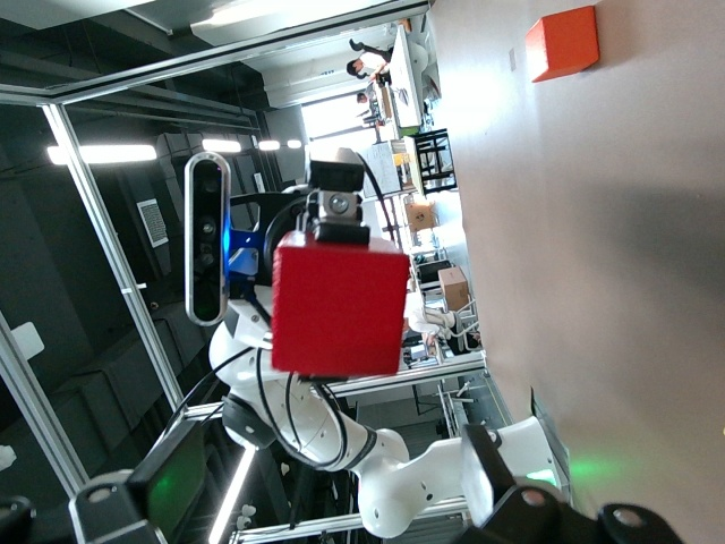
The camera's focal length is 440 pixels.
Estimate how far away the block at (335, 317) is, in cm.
20.1
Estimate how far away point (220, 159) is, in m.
0.295
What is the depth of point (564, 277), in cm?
58.5
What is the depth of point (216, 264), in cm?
30.5
